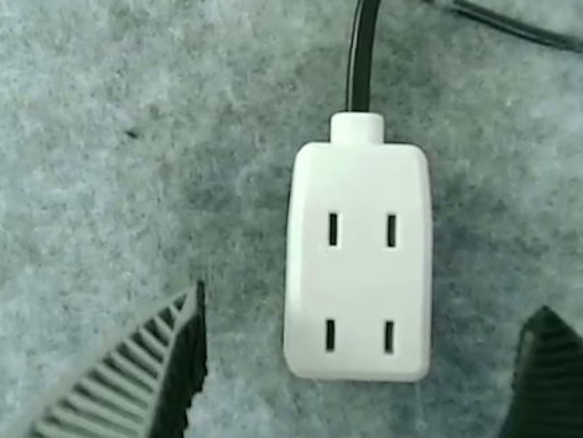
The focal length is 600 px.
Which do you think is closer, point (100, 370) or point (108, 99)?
point (100, 370)

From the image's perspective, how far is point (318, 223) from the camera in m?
0.119

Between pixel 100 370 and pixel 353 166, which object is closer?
pixel 100 370

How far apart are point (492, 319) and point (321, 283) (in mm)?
51

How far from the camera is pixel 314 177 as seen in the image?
12.3 cm

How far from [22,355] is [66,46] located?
7.5cm

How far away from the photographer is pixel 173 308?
11.0 cm

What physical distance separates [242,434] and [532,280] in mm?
77

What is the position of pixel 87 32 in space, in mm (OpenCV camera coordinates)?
(-49, -45, 144)

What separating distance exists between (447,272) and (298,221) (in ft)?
0.148

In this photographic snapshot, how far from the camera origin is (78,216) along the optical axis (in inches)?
5.66

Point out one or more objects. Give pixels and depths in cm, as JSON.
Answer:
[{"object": "white rectangular plastic outlet socket", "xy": [359, 259], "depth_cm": 11.8}, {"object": "grey carpet-textured table", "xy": [18, 78], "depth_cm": 14.4}]

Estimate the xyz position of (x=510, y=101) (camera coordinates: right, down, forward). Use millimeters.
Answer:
(52, -28, 145)

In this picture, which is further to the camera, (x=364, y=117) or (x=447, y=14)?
(x=447, y=14)

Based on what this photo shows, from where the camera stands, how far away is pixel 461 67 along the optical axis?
5.71 inches

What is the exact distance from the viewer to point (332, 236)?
0.389ft

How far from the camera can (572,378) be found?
97 millimetres

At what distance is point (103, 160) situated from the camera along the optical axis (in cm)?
14.4
